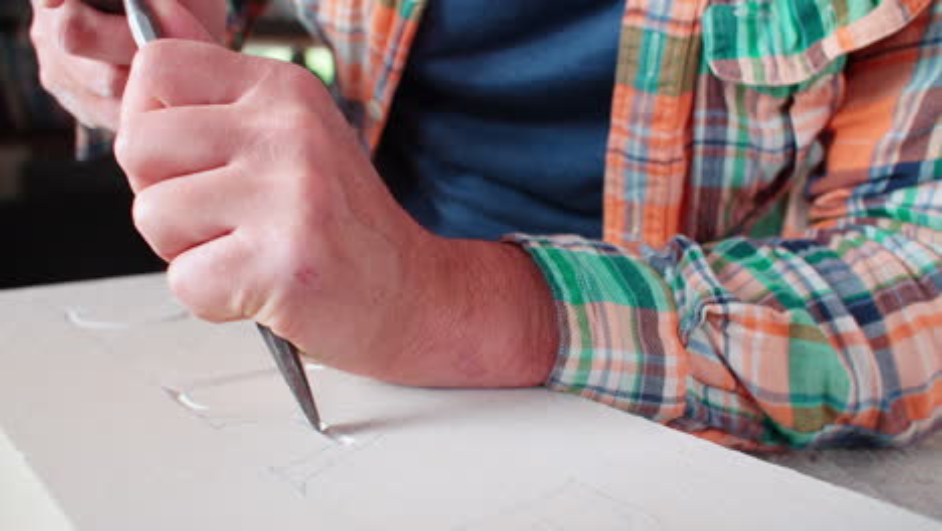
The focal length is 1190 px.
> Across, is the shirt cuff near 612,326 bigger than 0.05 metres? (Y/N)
Y
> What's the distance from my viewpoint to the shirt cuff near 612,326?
around 0.521 metres
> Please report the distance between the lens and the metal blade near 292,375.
around 0.466 metres
